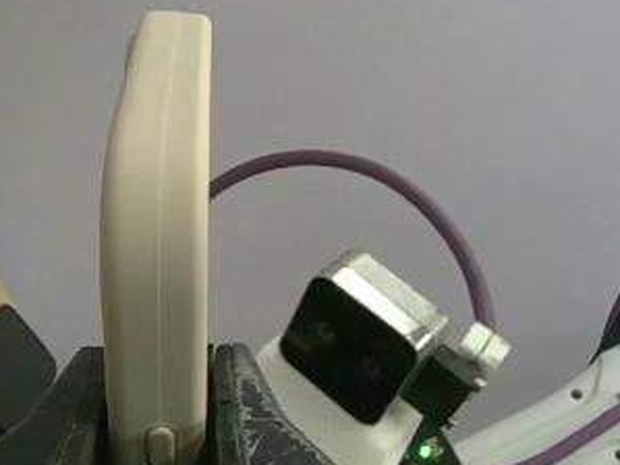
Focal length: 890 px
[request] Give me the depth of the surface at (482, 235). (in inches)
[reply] about 30.9 inches
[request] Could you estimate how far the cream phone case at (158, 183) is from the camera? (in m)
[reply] about 0.098 metres
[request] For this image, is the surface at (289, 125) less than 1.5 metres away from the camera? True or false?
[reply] true
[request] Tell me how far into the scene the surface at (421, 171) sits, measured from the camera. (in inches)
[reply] about 30.7 inches
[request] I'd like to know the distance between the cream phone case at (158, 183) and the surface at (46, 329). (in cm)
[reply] about 75.0 centimetres
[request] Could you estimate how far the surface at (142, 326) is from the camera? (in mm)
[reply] about 101 millimetres
